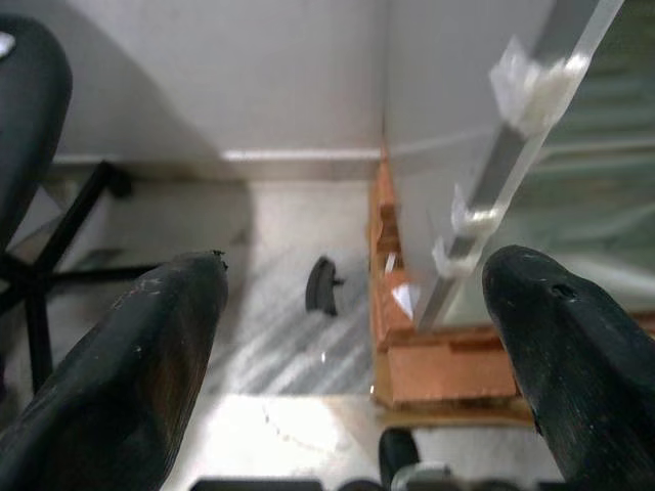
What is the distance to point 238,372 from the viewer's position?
0.786 metres

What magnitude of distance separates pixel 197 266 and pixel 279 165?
85.7cm

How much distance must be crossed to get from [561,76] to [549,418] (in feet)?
0.576

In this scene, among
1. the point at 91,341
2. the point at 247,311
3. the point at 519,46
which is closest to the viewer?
the point at 91,341

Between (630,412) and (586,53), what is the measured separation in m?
0.188

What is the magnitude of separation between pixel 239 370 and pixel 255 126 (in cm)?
48.0

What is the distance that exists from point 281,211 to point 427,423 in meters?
0.523

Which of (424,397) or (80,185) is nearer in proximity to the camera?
(424,397)

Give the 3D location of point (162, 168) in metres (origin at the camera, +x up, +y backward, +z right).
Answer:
(0.176, -0.942, -0.383)

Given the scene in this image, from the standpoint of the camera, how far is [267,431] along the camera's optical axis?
2.409 feet

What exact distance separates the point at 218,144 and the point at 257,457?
614 mm

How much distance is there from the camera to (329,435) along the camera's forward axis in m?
0.726

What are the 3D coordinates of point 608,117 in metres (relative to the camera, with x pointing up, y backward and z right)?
(0.123, -0.391, 0.264)

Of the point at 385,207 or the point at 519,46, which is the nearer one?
the point at 519,46

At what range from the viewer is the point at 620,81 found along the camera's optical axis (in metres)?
0.409

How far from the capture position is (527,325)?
8.1 cm

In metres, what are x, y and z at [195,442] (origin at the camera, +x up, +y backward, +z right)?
(-0.347, -0.731, -0.238)

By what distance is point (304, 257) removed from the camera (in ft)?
2.908

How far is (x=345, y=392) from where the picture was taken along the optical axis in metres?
0.759

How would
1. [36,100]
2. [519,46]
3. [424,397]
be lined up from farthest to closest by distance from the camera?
[424,397] → [36,100] → [519,46]

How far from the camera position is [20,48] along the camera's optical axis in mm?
515

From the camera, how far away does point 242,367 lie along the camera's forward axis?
31.11 inches

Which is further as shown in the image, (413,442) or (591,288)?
(413,442)
